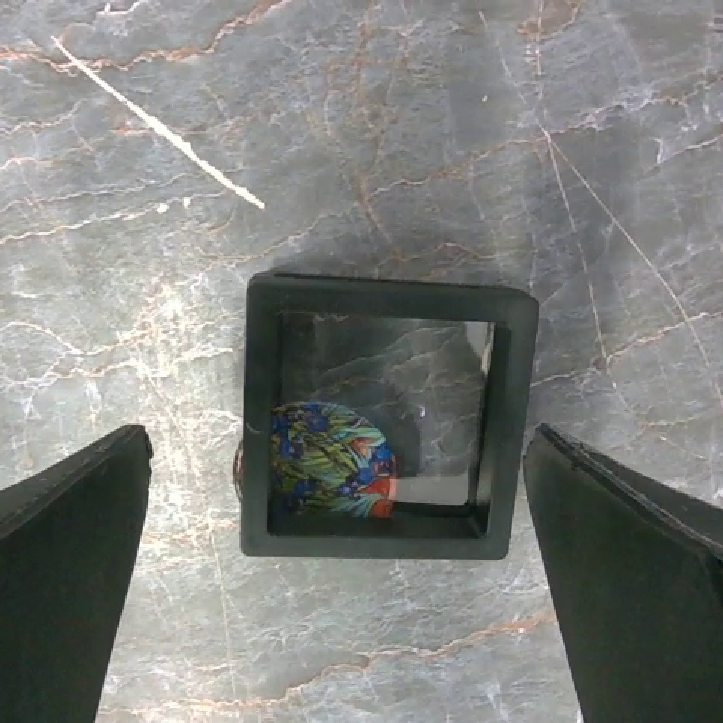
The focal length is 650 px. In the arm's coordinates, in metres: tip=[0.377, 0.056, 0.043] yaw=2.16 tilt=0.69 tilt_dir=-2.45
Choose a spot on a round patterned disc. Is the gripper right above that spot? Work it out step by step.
Round patterned disc: at (330, 460)
Going straight down, the gripper lands at: (344, 412)
Offset right in the picture: about -0.003 m
Offset up in the picture: about -0.012 m
Picture right, in the arm's axes = (cos(yaw), sin(yaw)) = (cos(2.16), sin(2.16)) = (-0.556, 0.831)
Picture up, in the arm's axes = (-sin(yaw), cos(yaw)) = (-0.831, -0.556)
Move = offset right * picture right + offset up * picture up = -0.003 * (-0.556, 0.831) + (-0.012) * (-0.831, -0.556) = (0.012, 0.004) m
Target = tip + move = (0.377, 0.056) + (0.012, 0.004) = (0.389, 0.060) m
Length of the move = sqrt(0.012^2 + 0.004^2) = 0.013 m
Lined up (within 0.02 m)? 0.013 < 0.02, so yes
